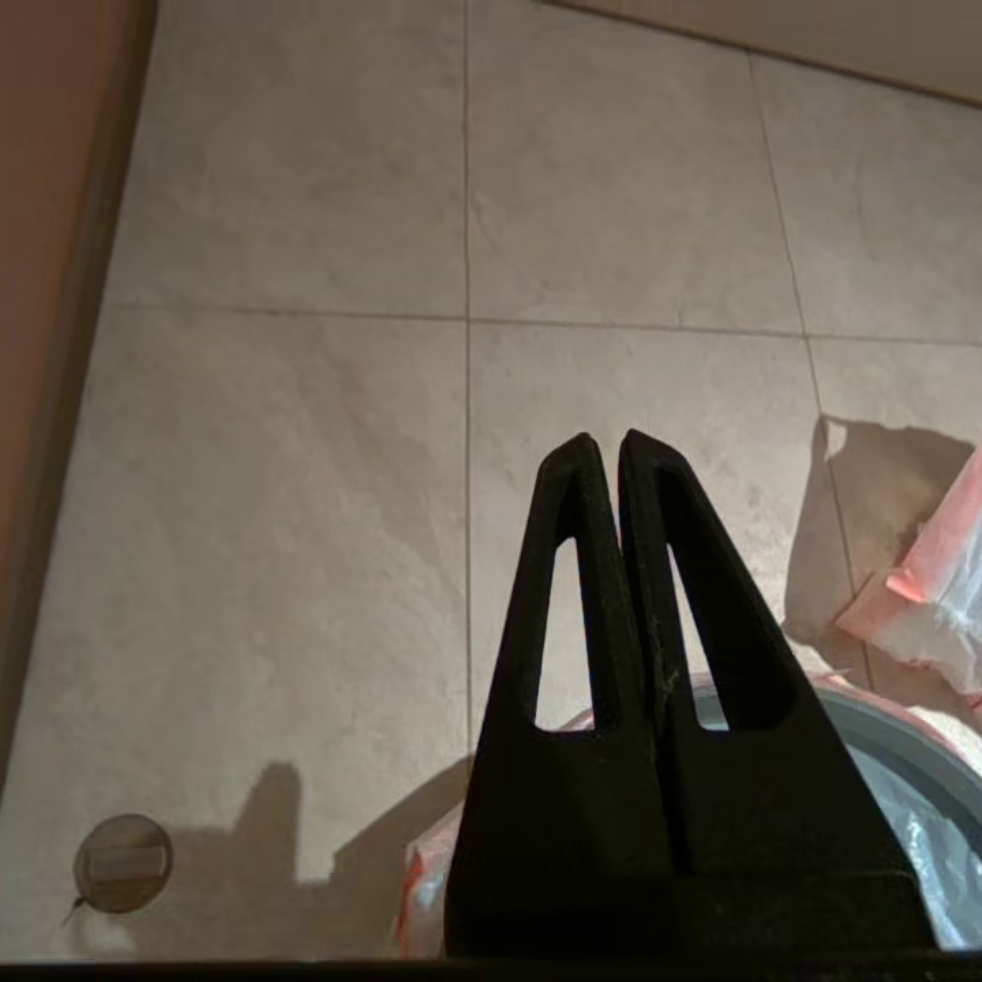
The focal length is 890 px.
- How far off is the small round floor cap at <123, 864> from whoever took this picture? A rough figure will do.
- 0.58 m
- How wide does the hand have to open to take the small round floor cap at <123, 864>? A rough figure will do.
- 0.06 m
